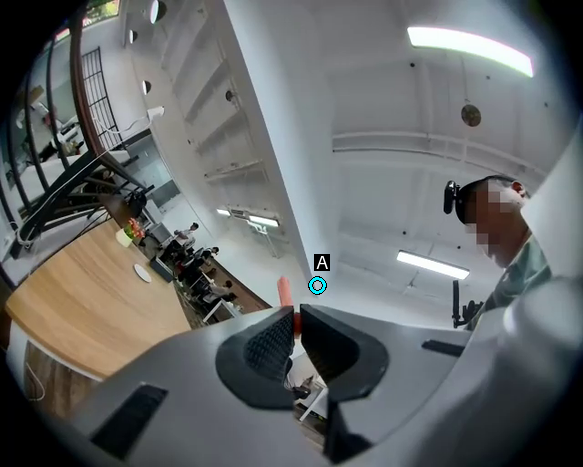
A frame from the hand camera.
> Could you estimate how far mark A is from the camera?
Roughly 2.64 m
